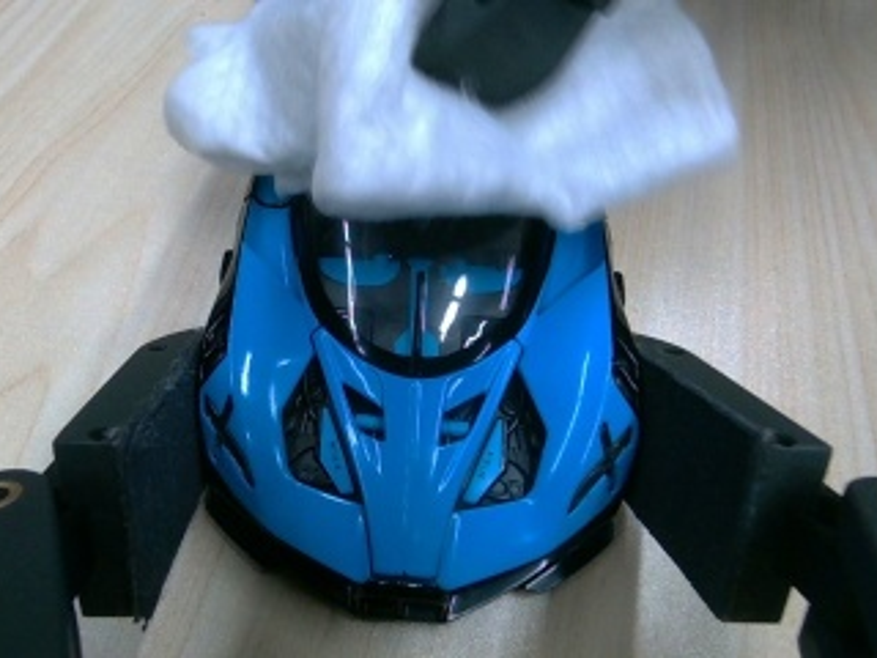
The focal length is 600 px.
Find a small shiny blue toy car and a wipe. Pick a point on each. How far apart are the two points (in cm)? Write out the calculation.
Small shiny blue toy car: at (420, 426), depth ≈ 7.7 cm
Wipe: at (302, 102), depth ≈ 8.4 cm
Offset across the image ≈ 4.7 cm
Depth offset = 8.4 - 7.7 = 0.7 cm
Distance = √(offset across the image² + depth offset²) = √(4.7² + 0.7²) = 4.8 cm
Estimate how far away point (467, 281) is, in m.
0.08
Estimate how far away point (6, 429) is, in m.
0.11
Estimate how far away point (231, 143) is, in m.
0.09
